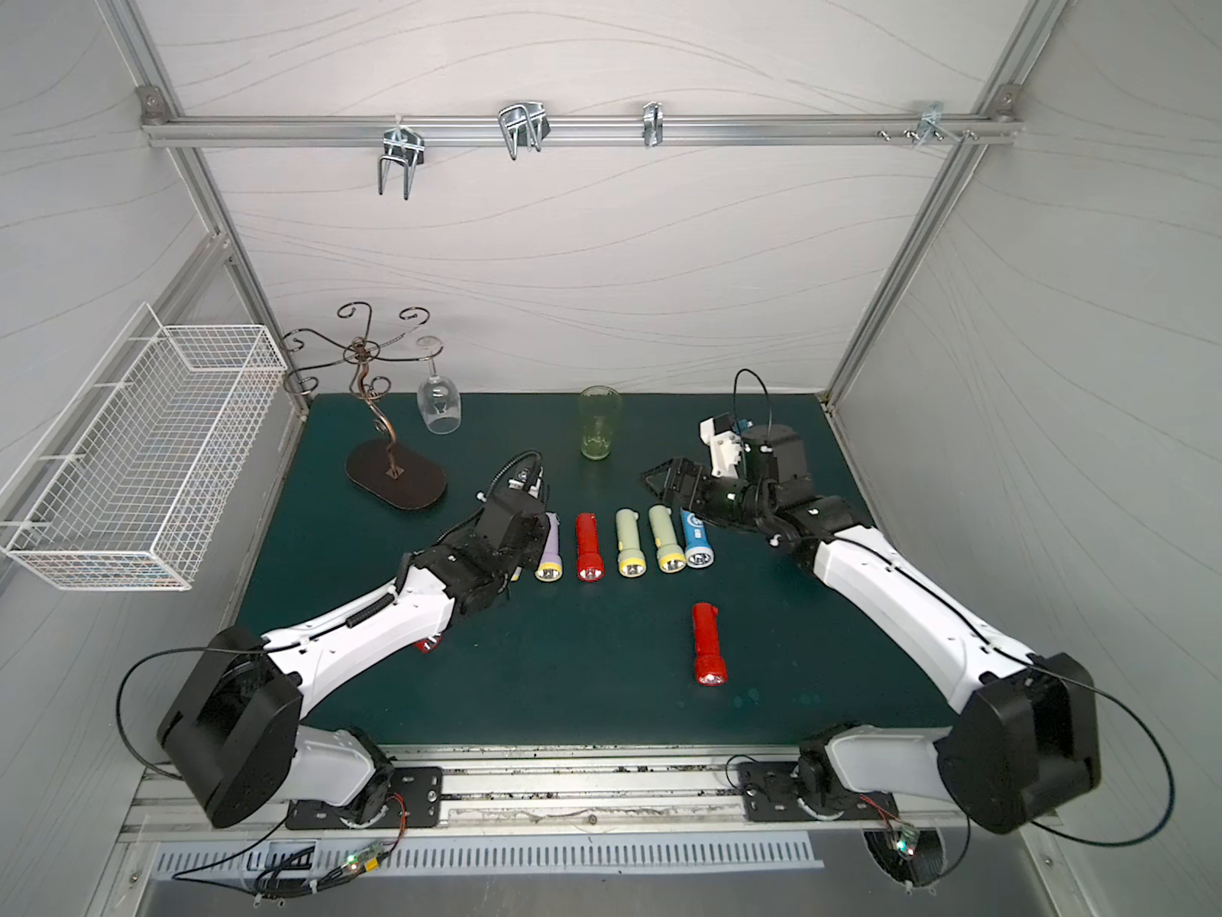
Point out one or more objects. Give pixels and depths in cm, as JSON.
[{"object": "clear wine glass", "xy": [441, 399], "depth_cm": 91.5}, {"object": "metal wine glass rack", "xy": [363, 354], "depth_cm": 86.4}, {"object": "green glass tumbler", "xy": [597, 405], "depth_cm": 106.0}]
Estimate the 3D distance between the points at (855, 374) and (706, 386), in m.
0.31
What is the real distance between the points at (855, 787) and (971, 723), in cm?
26.0
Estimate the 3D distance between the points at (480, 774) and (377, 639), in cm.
40.2
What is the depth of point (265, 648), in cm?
45.1
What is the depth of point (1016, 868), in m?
0.72
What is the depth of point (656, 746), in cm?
82.0
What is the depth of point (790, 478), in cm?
63.0
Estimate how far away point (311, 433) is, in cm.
119.1
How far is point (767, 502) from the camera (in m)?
0.63
